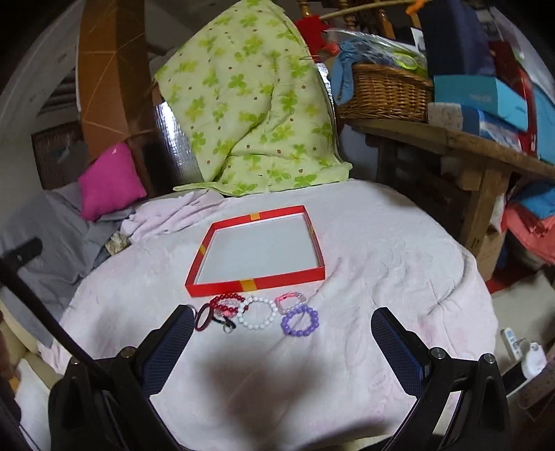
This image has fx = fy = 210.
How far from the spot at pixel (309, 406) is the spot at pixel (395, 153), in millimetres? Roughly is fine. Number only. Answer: 1256
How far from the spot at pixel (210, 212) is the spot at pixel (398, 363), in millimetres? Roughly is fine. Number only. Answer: 790
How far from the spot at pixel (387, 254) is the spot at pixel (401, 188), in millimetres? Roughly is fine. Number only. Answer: 837
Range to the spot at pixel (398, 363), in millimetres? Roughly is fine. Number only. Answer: 72
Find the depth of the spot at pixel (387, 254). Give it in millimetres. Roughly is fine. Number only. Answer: 401
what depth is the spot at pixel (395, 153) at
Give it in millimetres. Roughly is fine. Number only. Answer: 1021
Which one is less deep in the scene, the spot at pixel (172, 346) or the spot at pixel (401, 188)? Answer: spot at pixel (172, 346)
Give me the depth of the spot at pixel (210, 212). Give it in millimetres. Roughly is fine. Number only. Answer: 773
